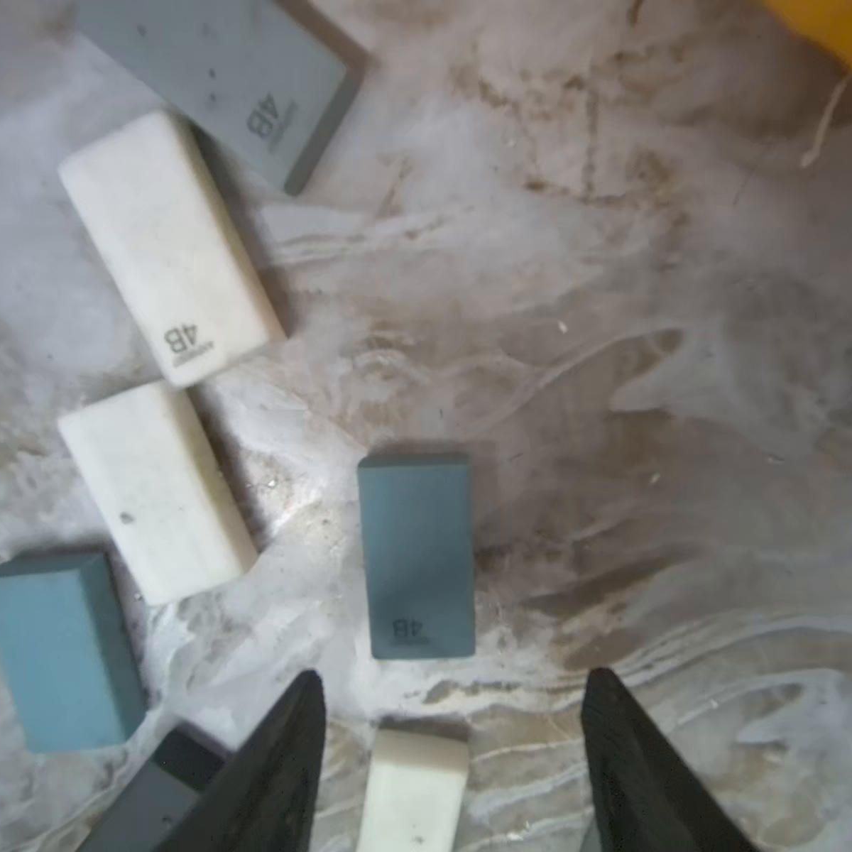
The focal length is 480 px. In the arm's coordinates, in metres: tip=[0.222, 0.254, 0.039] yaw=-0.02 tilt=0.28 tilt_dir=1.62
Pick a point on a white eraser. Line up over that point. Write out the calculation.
White eraser: pixel (412, 789)
Going straight down, the gripper lands at: (461, 648)
Error right in the image: about -0.011 m
Error up in the image: about -0.037 m
Image right, in the arm's axes = (cos(yaw), sin(yaw)) = (cos(-0.02), sin(-0.02)) = (1.000, -0.020)
Image up, in the arm's axes = (-sin(yaw), cos(yaw)) = (0.020, 1.000)
Move = error right * image right + error up * image up = -0.011 * (1.000, -0.020) + (-0.037) * (0.020, 1.000) = (-0.012, -0.037) m
Goal = tip + move = (0.222, 0.254) + (-0.012, -0.037) = (0.210, 0.217) m
Distance to move = sqrt((-0.012)^2 + (-0.037)^2) = 0.039 m
Lined up already (within 0.02 m)? 0.039 >= 0.02, so no
